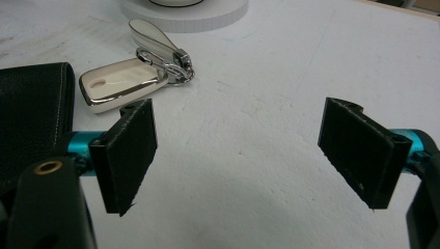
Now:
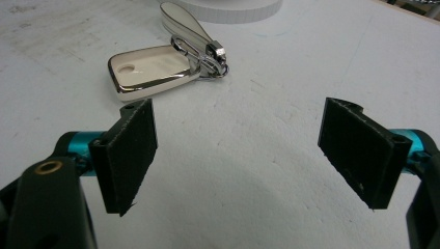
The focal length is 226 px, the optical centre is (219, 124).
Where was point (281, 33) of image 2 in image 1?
[247, 35]
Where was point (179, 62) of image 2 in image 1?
[147, 72]
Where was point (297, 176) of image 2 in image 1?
[262, 164]
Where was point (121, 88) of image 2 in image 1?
[93, 101]
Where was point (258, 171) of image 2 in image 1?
[225, 163]
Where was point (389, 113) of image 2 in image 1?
[351, 97]
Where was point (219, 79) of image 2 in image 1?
[186, 83]
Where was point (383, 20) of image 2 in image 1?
[345, 12]
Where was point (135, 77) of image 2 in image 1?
[106, 90]
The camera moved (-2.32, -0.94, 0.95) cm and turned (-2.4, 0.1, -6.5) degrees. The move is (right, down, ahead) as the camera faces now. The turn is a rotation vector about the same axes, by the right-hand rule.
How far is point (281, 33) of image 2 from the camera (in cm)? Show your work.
In image 1: (247, 35)
Lens distortion: small
Corrected for the turn = (247, 35) rotated by (2.4, -0.1, 6.5) degrees = (258, 28)
Disparity in x = 258 - 281 = -23 px
Pixels from centre = 258 - 219 = 39 px
Depth = (focal length * move right - pixels from centre * move ahead) / disparity = (226 * (-2.32) - 39 * 0.95) / (-23) = (-524.32 - 37.05) / (-23) = -561.37 / (-23) = 24.4 cm
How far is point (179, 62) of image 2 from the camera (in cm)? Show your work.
In image 1: (147, 72)
Lens distortion: small
Corrected for the turn = (147, 72) rotated by (2.4, -0.1, 6.5) degrees = (153, 54)
Disparity in x = 153 - 179 = -26 px
Pixels from centre = 153 - 219 = -66 px
Depth = (focal length * move right - pixels from centre * move ahead) / disparity = (226 * (-2.32) - (-66) * 0.95) / (-26) = (-524.32 - (-62.7)) / (-26) = -461.62 / (-26) = 17.8 cm
